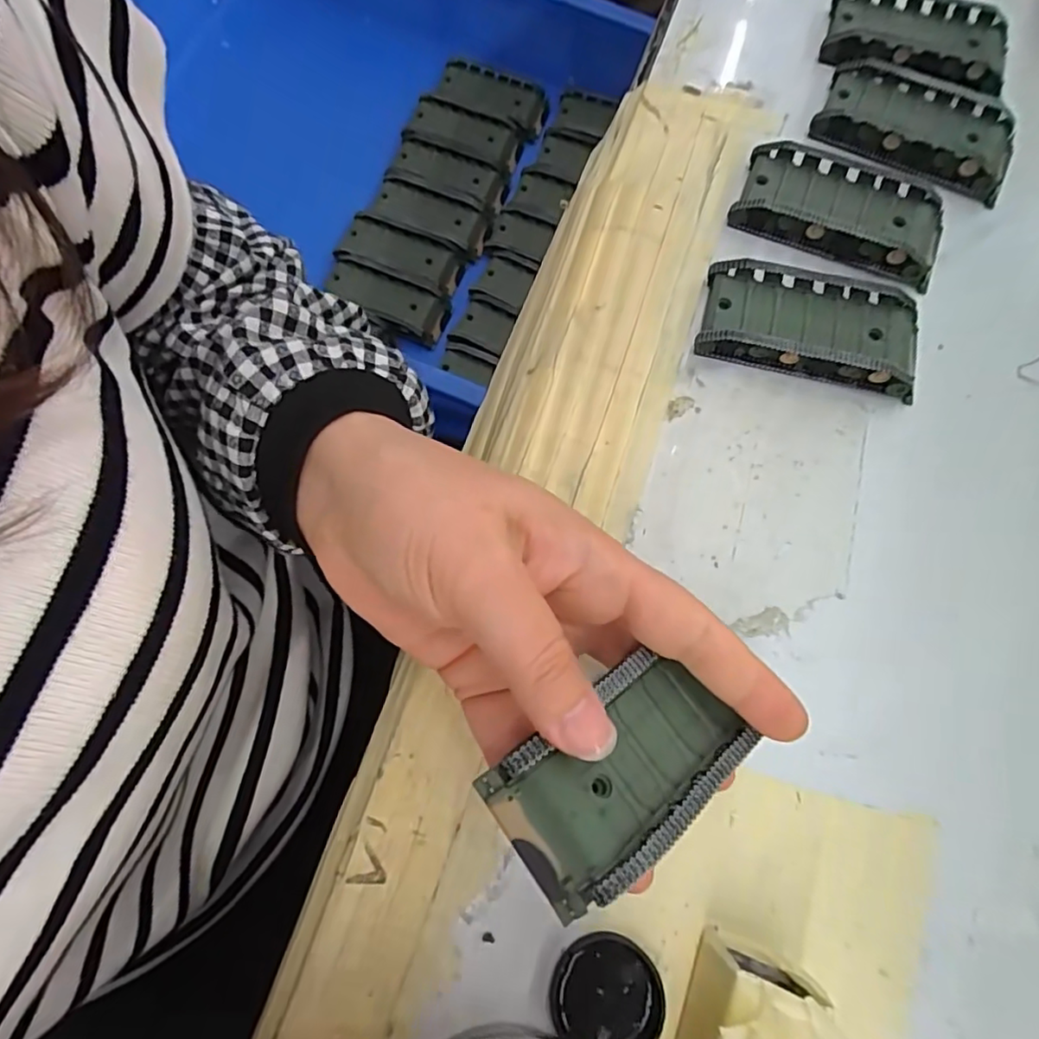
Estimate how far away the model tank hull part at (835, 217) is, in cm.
28.1
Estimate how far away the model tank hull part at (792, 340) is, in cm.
26.2
